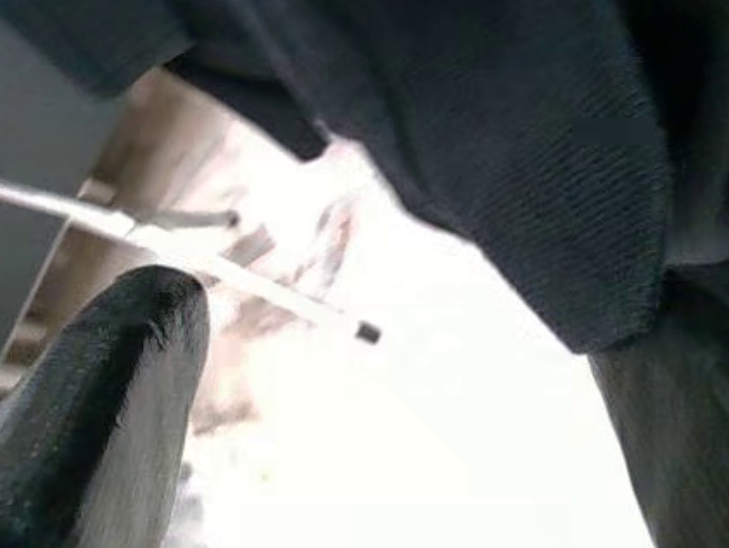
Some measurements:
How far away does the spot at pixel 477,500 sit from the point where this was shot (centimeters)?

81.7

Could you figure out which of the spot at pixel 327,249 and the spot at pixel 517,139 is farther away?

spot at pixel 327,249

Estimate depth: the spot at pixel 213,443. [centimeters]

111.2

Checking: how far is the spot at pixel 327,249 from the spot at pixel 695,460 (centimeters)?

98.8

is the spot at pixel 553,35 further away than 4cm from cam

yes

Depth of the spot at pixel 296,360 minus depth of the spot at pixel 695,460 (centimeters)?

96.6

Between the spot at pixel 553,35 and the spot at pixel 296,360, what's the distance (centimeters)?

98.4

